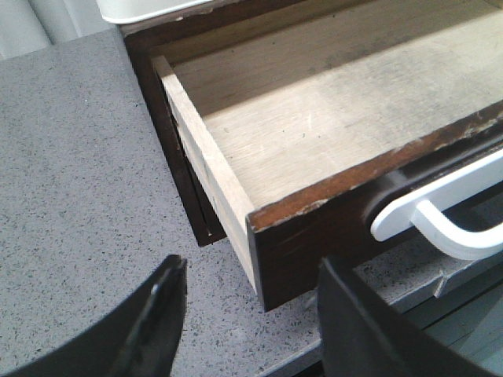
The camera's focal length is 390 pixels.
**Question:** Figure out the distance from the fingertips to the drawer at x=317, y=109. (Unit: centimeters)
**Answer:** 19.4

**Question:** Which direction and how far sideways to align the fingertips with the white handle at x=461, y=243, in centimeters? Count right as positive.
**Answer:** +8.7

